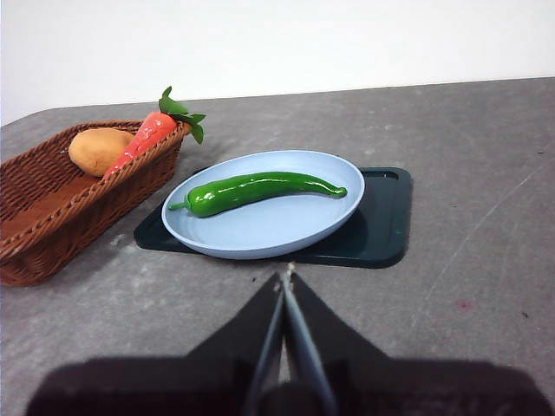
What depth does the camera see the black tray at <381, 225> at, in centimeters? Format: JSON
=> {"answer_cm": 35.4}
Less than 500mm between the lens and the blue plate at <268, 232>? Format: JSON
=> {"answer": true}
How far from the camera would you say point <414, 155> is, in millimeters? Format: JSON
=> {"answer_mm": 465}
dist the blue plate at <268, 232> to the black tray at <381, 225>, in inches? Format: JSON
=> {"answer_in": 4.1}
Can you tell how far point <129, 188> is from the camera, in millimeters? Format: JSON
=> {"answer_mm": 427}
